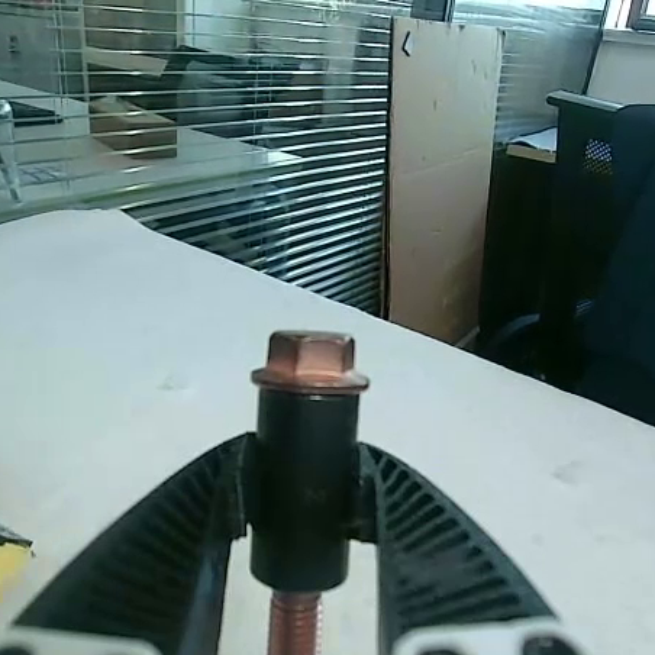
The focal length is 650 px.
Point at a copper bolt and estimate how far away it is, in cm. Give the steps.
Location: (294, 615)
Endpoints: (268, 642), (319, 645)
Span in pixels = √((319 - 268)² + (645 - 642)²) = 51 px
Actual span ≈ 1.0 cm
Distance from the camera = focal length · actual span / span in pixels = 650 · 1.0 / 51 = 12.7 cm
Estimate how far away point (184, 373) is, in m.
0.494
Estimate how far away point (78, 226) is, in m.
0.771
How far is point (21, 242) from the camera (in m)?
0.710
